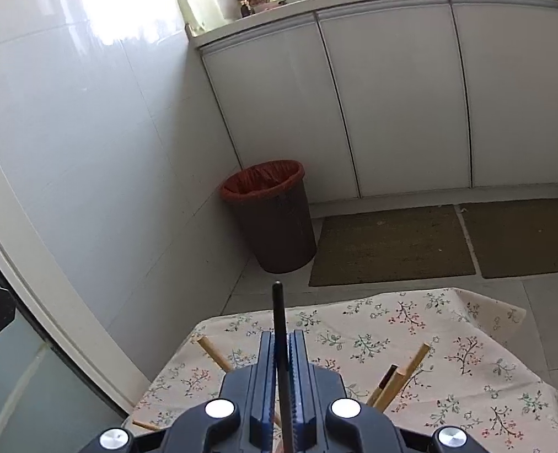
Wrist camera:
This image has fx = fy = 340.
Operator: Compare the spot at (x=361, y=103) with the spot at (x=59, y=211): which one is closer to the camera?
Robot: the spot at (x=59, y=211)
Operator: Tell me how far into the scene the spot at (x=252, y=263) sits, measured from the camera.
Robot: around 118.9 centimetres
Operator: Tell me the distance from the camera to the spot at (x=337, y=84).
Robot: around 97.8 centimetres
